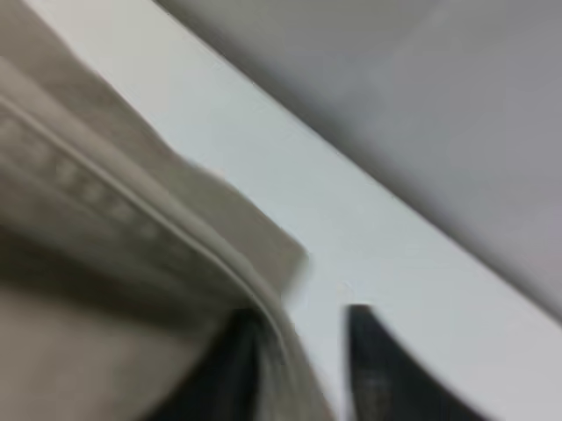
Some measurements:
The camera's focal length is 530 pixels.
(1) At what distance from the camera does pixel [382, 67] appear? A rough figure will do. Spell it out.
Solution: Three hundred twenty-three millimetres
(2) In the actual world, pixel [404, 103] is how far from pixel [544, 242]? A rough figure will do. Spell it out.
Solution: One hundred forty-one millimetres
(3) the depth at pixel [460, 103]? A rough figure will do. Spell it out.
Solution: Three hundred seventeen millimetres
